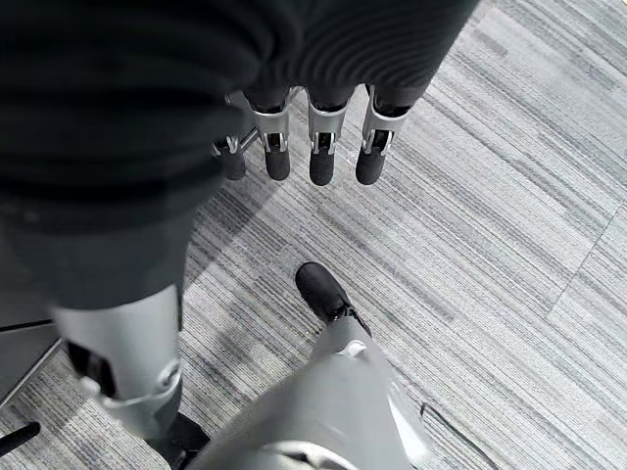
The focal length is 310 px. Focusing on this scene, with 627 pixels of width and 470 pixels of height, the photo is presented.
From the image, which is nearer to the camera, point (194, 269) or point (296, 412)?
point (296, 412)

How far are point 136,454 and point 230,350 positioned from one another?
0.233 meters

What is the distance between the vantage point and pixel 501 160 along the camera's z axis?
629 mm

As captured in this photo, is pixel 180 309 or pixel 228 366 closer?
pixel 180 309

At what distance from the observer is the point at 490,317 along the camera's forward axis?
1.925 feet

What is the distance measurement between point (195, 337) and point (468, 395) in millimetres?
511

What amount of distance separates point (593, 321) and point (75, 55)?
82.2cm

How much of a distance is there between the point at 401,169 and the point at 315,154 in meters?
0.495

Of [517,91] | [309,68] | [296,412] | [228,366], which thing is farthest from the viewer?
[517,91]

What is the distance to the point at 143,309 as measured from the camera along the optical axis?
0.075 m

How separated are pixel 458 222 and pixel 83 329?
2.146 ft

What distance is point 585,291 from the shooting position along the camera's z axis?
0.596 m

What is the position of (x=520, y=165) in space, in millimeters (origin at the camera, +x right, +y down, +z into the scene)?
(448, -170, 628)

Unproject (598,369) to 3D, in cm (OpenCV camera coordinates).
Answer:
(56.2, 22.5, 57.6)

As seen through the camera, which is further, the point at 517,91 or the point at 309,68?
the point at 517,91

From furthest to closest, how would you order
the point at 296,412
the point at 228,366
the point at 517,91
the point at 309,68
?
1. the point at 517,91
2. the point at 228,366
3. the point at 296,412
4. the point at 309,68

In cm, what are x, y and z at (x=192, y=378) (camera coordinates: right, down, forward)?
(-19.2, 23.2, 56.1)

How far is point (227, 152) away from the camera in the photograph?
0.470 ft

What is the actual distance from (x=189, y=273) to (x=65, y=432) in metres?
0.344

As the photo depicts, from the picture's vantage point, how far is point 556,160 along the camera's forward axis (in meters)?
0.630

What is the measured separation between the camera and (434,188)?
0.619 m

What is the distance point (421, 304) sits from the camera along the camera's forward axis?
23.15 inches

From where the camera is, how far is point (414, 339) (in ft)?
1.898
